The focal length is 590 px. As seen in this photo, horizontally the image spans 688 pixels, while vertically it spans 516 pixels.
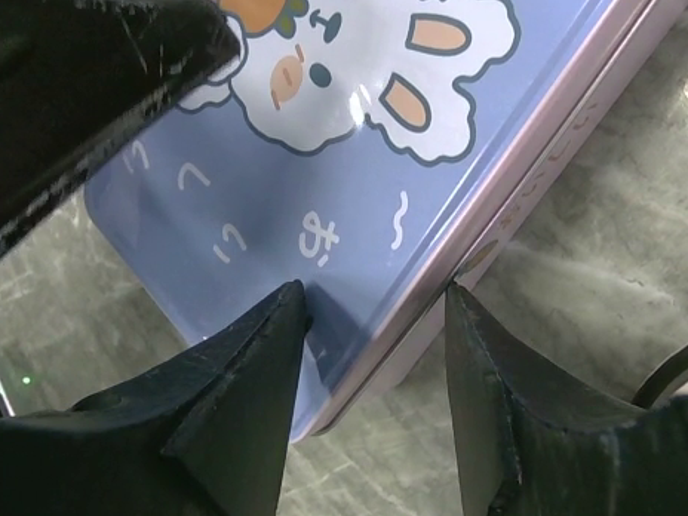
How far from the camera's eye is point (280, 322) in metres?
0.121

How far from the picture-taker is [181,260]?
0.584ft

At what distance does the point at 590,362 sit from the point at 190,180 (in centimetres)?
12.6

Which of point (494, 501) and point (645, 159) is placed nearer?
point (494, 501)

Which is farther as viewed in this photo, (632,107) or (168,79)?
(632,107)

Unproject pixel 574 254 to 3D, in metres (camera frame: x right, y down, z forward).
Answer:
(0.065, -0.001, 0.160)

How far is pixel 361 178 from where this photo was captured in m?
0.140

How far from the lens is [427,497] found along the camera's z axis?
0.646 feet

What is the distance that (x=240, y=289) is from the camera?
0.166 meters

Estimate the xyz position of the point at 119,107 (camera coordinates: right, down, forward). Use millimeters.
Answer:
(-43, -29, 113)

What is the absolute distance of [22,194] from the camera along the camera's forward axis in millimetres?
113

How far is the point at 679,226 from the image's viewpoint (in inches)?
5.65

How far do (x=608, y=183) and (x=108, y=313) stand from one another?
240mm

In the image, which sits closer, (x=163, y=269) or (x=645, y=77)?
(x=645, y=77)

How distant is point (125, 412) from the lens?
0.237 ft

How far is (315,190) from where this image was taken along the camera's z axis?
14.8 cm

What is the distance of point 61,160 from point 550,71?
9.6 cm

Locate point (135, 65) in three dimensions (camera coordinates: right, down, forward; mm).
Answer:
(-39, -36, 111)

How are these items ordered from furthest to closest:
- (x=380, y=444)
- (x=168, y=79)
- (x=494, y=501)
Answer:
(x=380, y=444) > (x=168, y=79) > (x=494, y=501)

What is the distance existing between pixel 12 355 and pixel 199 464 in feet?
1.095

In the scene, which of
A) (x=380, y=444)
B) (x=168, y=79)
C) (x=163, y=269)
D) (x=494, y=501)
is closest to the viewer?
(x=494, y=501)

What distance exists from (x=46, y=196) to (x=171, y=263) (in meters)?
0.068

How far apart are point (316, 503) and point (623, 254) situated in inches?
5.78
